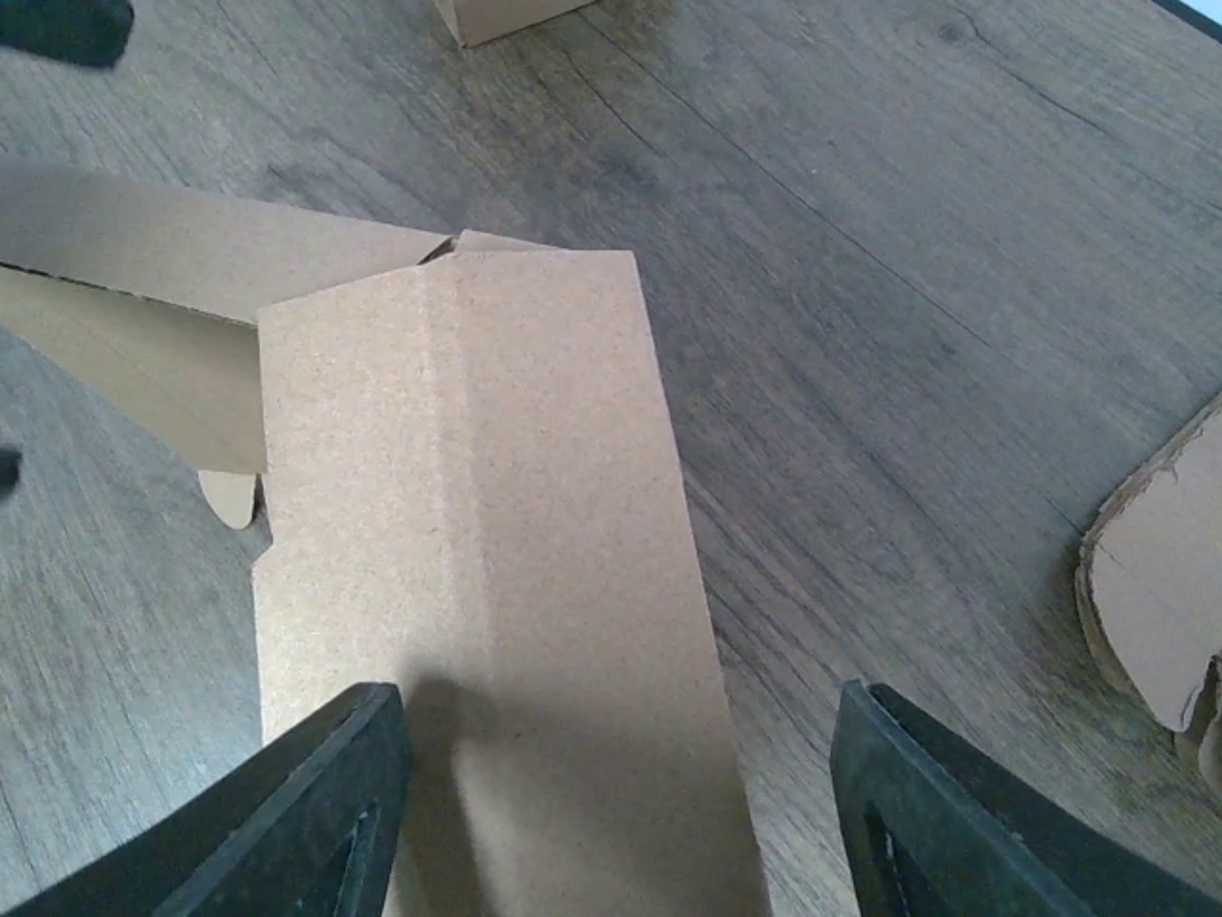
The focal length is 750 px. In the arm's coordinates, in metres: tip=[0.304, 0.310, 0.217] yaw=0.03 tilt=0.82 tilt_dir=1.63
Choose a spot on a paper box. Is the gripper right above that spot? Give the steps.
Paper box: pixel (443, 405)
Where the gripper would land: (620, 728)
Offset right in the image: about -0.026 m
Offset up in the image: about 0.044 m
Image right, in the arm's axes = (cos(yaw), sin(yaw)) = (cos(0.03), sin(0.03)) = (1.000, 0.030)
Image up, in the arm's axes = (-sin(yaw), cos(yaw)) = (-0.030, 1.000)
Move = offset right * image right + offset up * image up = -0.026 * (1.000, 0.030) + 0.044 * (-0.030, 1.000) = (-0.027, 0.043) m
Goal = tip + move = (0.304, 0.310) + (-0.027, 0.043) = (0.277, 0.353) m
Length of the move = sqrt((-0.027)^2 + 0.043^2) = 0.051 m
Lined up (within 0.02 m)? 0.051 >= 0.02, so no
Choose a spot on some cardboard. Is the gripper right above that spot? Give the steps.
Cardboard: pixel (1152, 549)
Where the gripper would land: (620, 728)
Offset right in the image: about 0.200 m
Offset up in the image: about 0.070 m
Image right, in the arm's axes = (cos(yaw), sin(yaw)) = (cos(0.03), sin(0.03)) = (1.000, 0.030)
Image up, in the arm's axes = (-sin(yaw), cos(yaw)) = (-0.030, 1.000)
Move = offset right * image right + offset up * image up = 0.200 * (1.000, 0.030) + 0.070 * (-0.030, 1.000) = (0.198, 0.076) m
Goal = tip + move = (0.304, 0.310) + (0.198, 0.076) = (0.502, 0.386) m
Length of the move = sqrt(0.198^2 + 0.076^2) = 0.212 m
Lined up (within 0.02 m)? 0.212 >= 0.02, so no
